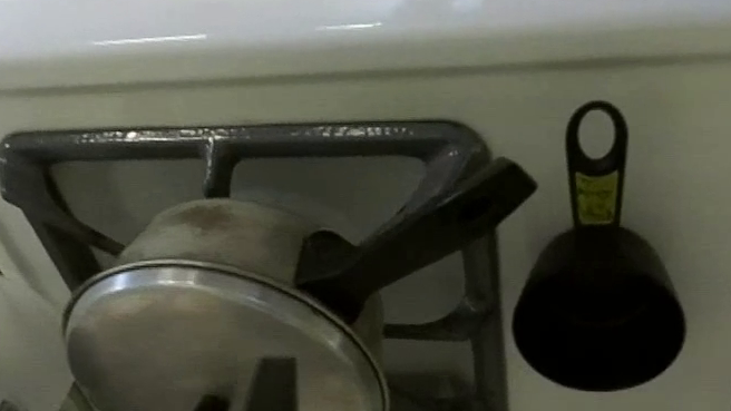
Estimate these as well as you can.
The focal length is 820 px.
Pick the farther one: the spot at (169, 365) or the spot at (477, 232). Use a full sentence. When the spot at (169, 365) and the spot at (477, 232) are compared by camera distance, the farther is the spot at (169, 365).
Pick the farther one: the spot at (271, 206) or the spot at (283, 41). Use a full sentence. When the spot at (271, 206) and the spot at (283, 41) are compared by camera distance, the farther is the spot at (271, 206).
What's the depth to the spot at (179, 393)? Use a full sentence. The estimated depth of the spot at (179, 393) from the camera is 0.389 m.
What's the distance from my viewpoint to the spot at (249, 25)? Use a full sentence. The spot at (249, 25) is at a depth of 0.371 m.
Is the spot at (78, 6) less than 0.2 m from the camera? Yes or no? no
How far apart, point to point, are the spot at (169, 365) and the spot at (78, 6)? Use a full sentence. The spot at (169, 365) and the spot at (78, 6) are 0.181 m apart.
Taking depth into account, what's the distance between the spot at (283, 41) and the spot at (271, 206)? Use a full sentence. The distance separating the spot at (283, 41) and the spot at (271, 206) is roughly 0.097 m.
